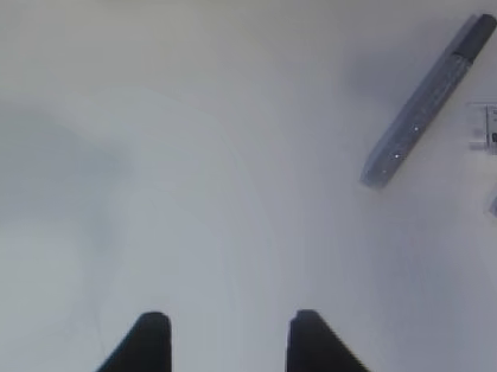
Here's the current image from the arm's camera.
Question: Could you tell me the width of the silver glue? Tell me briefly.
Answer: To grasp the silver glue, the gripper must open about 0.8 inches.

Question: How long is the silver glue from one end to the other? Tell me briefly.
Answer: From one end to the other, the silver glue is roughly 5.1 inches.

